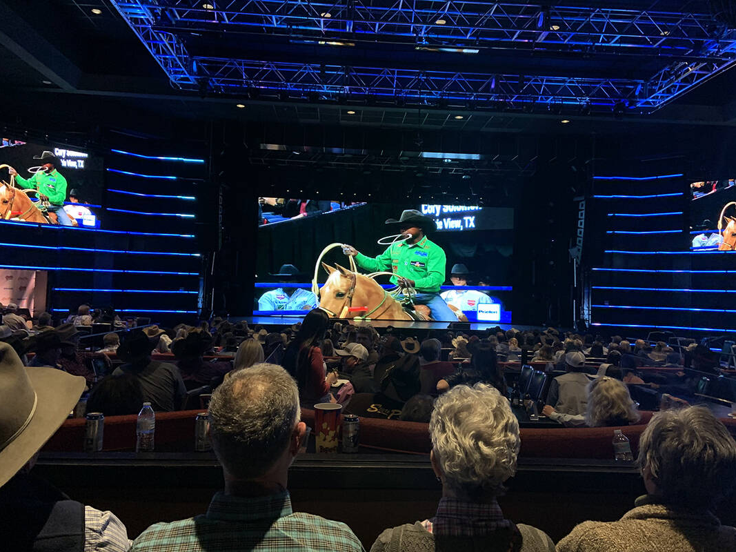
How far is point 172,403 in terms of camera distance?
3.21 meters

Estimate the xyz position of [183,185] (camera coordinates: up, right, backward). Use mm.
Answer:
(2524, -5120, -14221)

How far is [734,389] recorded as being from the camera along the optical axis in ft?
13.1

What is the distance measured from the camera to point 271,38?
10080 millimetres

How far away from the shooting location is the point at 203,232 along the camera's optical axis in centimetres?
1286

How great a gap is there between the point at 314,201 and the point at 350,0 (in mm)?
7787

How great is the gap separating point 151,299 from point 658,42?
42.0 feet

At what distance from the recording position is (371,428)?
2360 millimetres

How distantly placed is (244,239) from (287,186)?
1931 mm

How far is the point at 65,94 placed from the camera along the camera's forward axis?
1221 cm

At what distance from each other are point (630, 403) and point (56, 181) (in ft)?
44.8

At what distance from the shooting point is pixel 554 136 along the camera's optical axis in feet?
46.3

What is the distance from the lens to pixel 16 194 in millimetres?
11918

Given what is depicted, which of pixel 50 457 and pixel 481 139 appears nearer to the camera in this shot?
pixel 50 457

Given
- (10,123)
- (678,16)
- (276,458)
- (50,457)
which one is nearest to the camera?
(276,458)

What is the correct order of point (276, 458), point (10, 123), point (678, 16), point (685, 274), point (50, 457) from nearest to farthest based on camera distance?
point (276, 458) < point (50, 457) < point (678, 16) < point (10, 123) < point (685, 274)

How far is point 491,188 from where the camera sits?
1463cm

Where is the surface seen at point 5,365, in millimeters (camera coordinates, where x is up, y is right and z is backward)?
(-184, -745, -1059)

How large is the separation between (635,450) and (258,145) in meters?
12.5

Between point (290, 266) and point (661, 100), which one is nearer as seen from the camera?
point (661, 100)

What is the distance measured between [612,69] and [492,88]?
3.33 meters

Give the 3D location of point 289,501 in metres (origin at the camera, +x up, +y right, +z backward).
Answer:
(-0.53, -0.19, -1.20)

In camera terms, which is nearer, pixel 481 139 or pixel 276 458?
pixel 276 458
